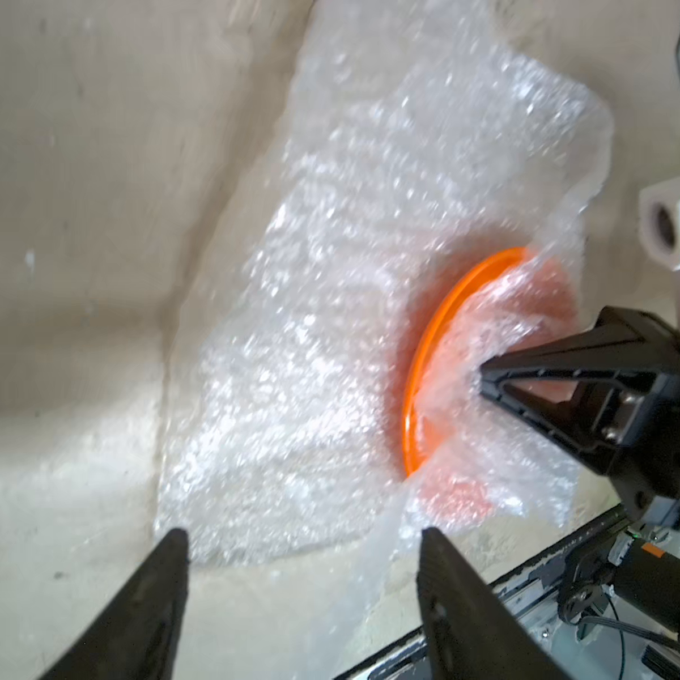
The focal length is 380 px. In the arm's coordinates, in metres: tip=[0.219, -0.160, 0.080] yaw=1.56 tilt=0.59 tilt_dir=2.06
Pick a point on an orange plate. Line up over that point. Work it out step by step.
Orange plate: pixel (490, 270)
Spot straight below the gripper: (219, 439)
Offset right in the picture ≈ 0.150 m
Offset up in the picture ≈ 0.060 m
Picture right, in the arm's axes = (cos(yaw), sin(yaw)) = (cos(1.56), sin(1.56)) = (0.011, 1.000)
Picture up, in the arm's axes = (-sin(yaw), cos(yaw)) = (-1.000, 0.011)
Move = offset right × picture right + offset up × picture up = 0.150 × (0.011, 1.000) + 0.060 × (-1.000, 0.011) = (-0.058, 0.151) m
Goal = tip + move = (0.219, -0.160) + (-0.058, 0.151) = (0.161, -0.009) m
Distance to move = √((-0.058)² + 0.151²) = 0.162 m
Lined up to begin with (within 0.02 m)? 0.162 ≥ 0.02, so no
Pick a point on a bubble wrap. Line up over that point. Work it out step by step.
Bubble wrap: pixel (437, 157)
Spot straight below the gripper: (219, 439)
Offset right in the picture ≈ 0.107 m
Offset up in the picture ≈ 0.109 m
Picture right, in the arm's axes = (cos(yaw), sin(yaw)) = (cos(1.56), sin(1.56)) = (0.011, 1.000)
Picture up, in the arm's axes = (-sin(yaw), cos(yaw)) = (-1.000, 0.011)
Move = offset right × picture right + offset up × picture up = 0.107 × (0.011, 1.000) + 0.109 × (-1.000, 0.011) = (-0.108, 0.108) m
Goal = tip + move = (0.219, -0.160) + (-0.108, 0.108) = (0.111, -0.052) m
Distance to move = √((-0.108)² + 0.108²) = 0.153 m
Lined up to begin with (within 0.02 m)? 0.153 ≥ 0.02, so no
